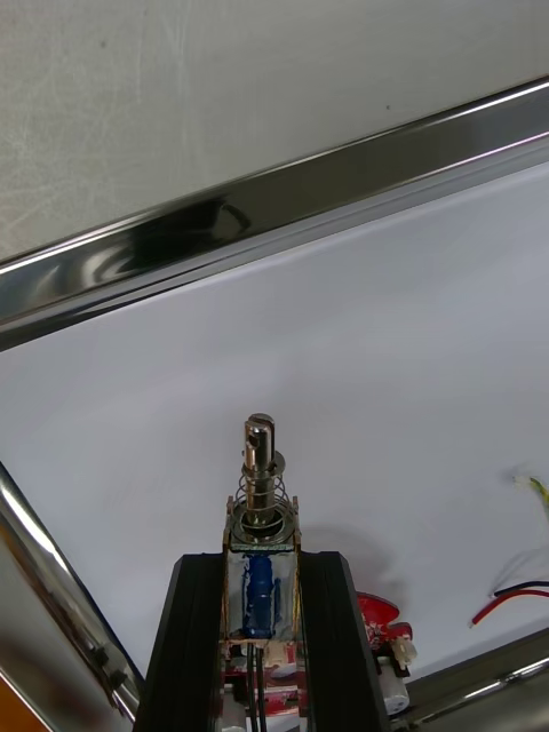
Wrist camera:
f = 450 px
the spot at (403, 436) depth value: 6 inches.
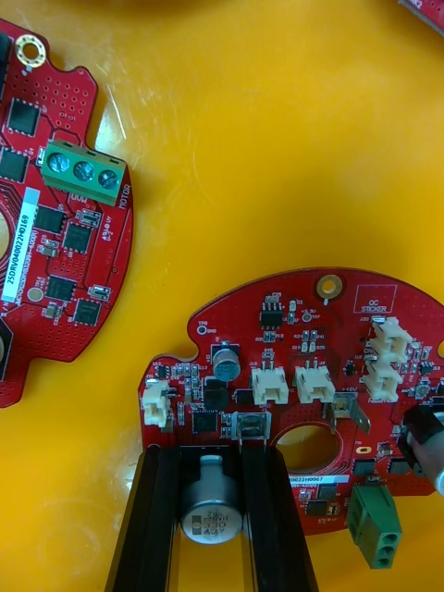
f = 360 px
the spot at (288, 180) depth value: 4 inches.
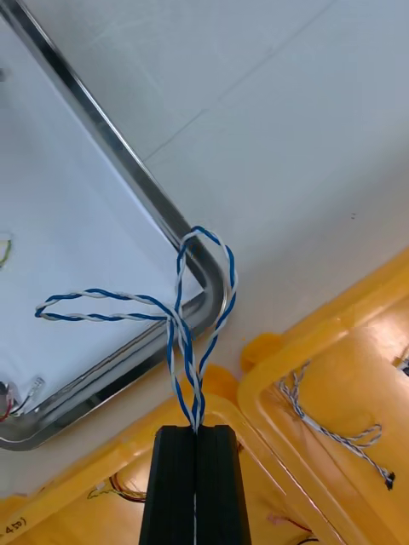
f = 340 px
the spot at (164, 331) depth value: 11 inches.
